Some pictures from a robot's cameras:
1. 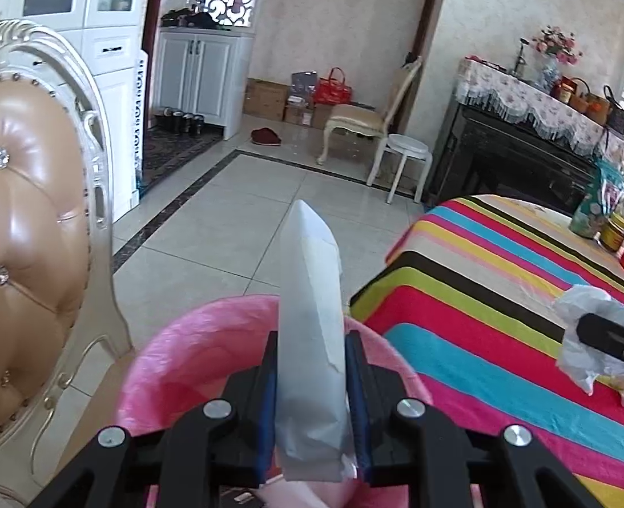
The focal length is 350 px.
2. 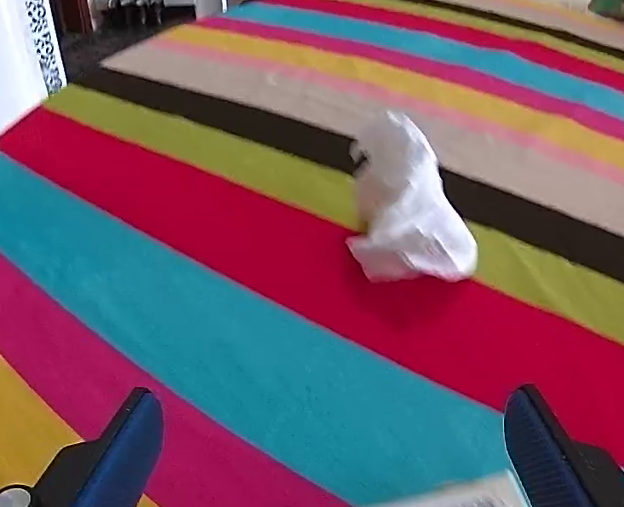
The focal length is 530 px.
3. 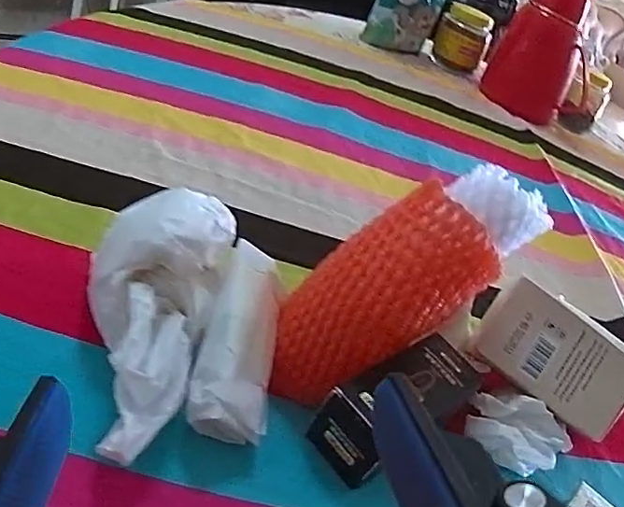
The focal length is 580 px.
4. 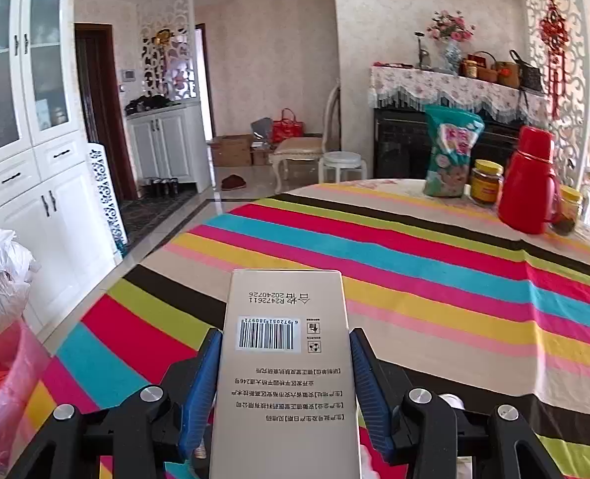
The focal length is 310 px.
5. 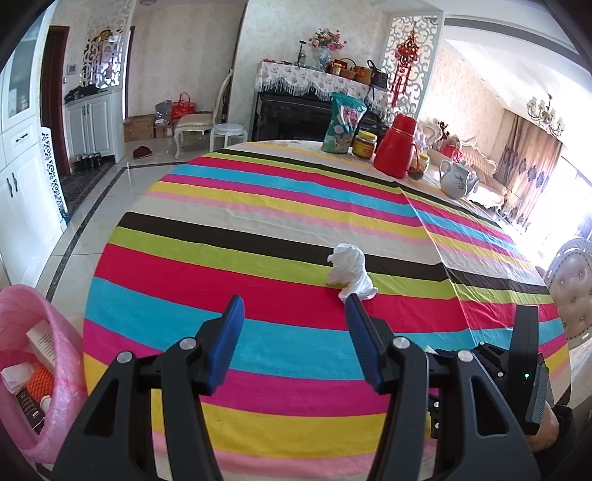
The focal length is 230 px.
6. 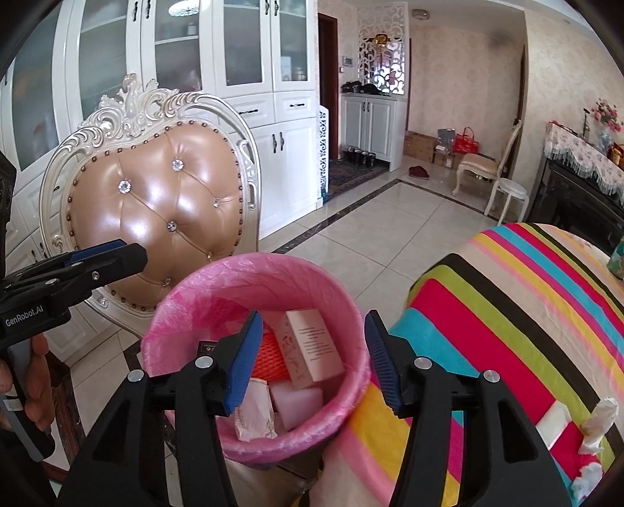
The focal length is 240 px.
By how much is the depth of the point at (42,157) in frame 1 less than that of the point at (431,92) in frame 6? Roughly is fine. 252cm
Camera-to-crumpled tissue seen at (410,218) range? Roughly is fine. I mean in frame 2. roughly 24cm
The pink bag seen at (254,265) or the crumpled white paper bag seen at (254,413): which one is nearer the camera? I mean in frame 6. the crumpled white paper bag
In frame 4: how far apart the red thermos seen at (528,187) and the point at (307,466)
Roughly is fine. roughly 71cm
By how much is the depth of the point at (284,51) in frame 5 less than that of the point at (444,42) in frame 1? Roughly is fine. 33cm
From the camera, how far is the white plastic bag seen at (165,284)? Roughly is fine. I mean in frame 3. roughly 25cm
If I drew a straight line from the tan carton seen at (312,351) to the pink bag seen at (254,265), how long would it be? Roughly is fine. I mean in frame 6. roughly 13cm
